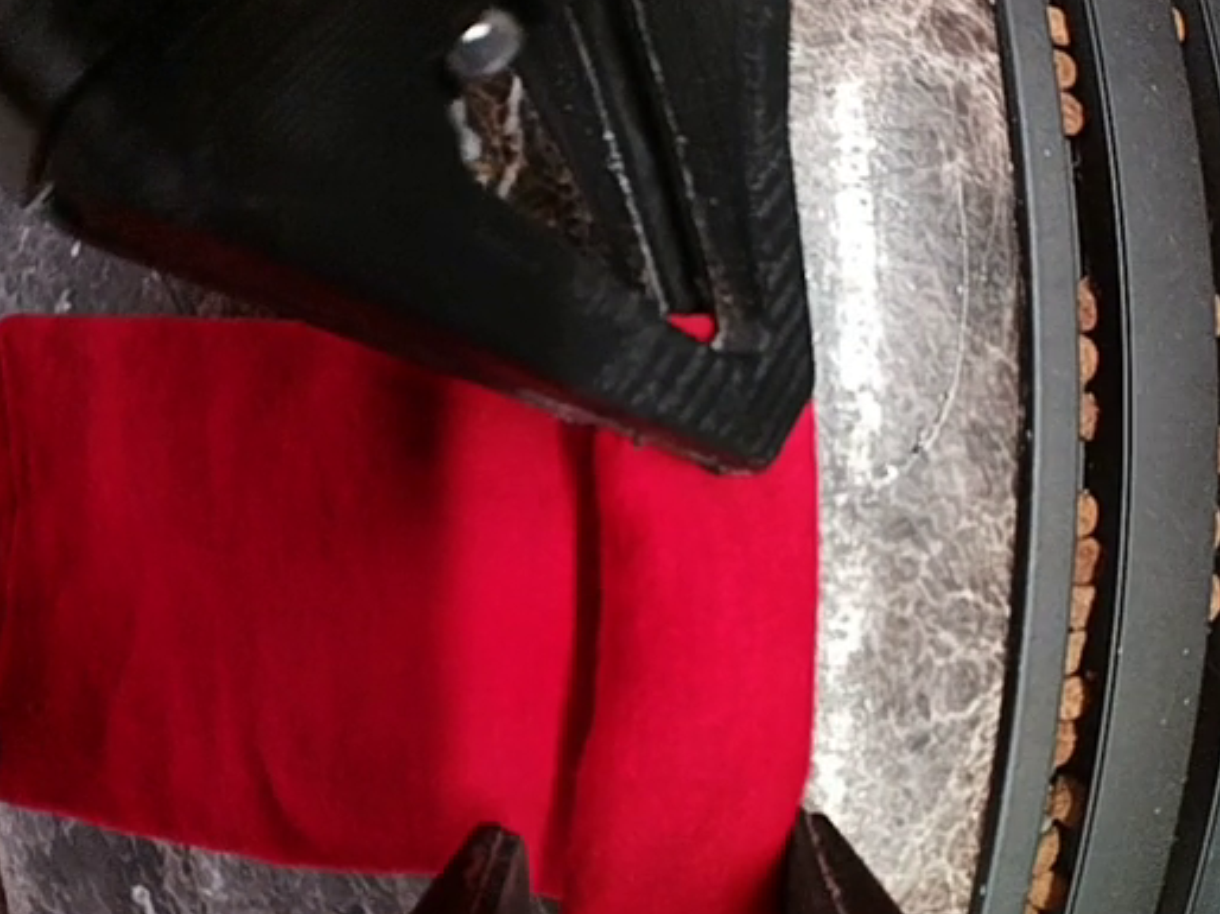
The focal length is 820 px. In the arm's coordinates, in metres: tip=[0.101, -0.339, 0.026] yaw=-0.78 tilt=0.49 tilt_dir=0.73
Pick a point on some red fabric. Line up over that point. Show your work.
Red fabric: pixel (333, 608)
Spot straight below the gripper: (650, 845)
Offset right in the picture: about -0.042 m
Offset up in the picture: about 0.028 m
Picture right, in the arm's axes = (cos(yaw), sin(yaw)) = (cos(-0.78), sin(-0.78)) = (0.711, -0.703)
Picture up, in the arm's axes = (-sin(yaw), cos(yaw)) = (0.703, 0.711)
Move = offset right * picture right + offset up * picture up = -0.042 * (0.711, -0.703) + 0.028 * (0.703, 0.711) = (-0.010, 0.049) m
New position = tip + move = (0.101, -0.339) + (-0.010, 0.049) = (0.091, -0.290) m
Length of the move = sqrt((-0.010)^2 + 0.049^2) = 0.050 m
Lined up before the move (within 0.02 m)? 0.050 >= 0.02, so no
